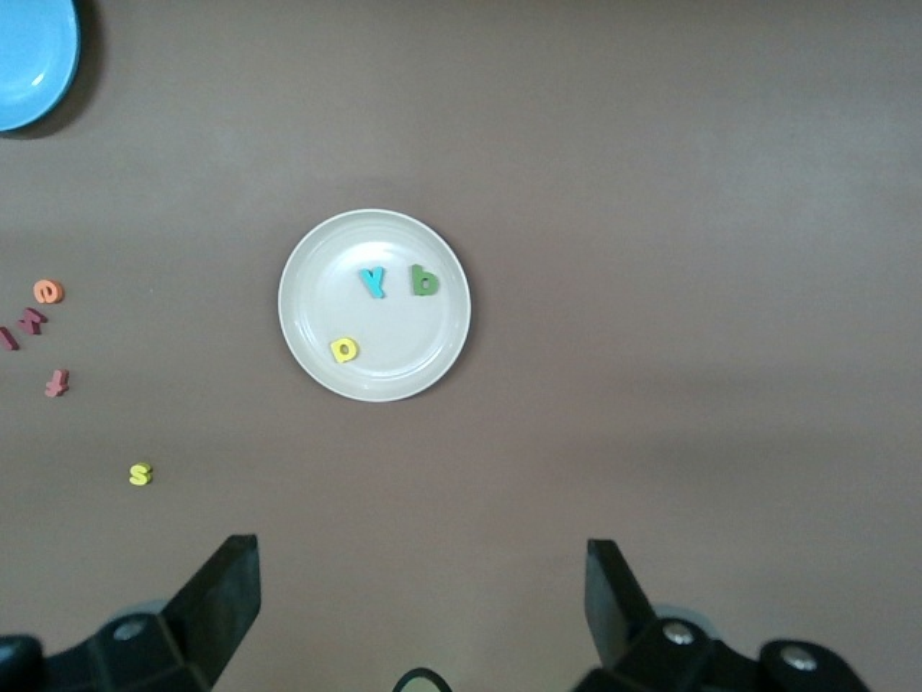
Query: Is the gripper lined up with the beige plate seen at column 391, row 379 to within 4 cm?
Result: Nope.
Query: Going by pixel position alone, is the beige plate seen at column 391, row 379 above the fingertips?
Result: Yep.
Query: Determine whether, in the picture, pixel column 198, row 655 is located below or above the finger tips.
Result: Below.
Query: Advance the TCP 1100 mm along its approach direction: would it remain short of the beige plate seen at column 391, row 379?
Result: Nope.
